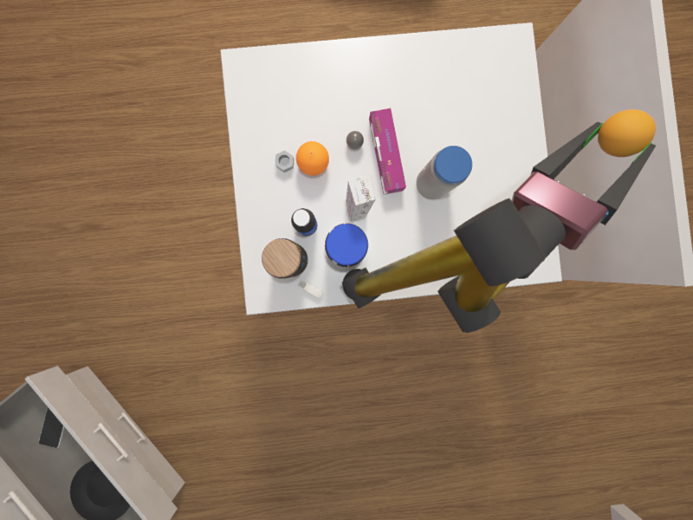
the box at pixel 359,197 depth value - 0.60 m.
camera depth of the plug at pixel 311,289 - 0.77 m.
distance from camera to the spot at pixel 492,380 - 1.60 m.
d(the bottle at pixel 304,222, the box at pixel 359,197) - 0.13 m.
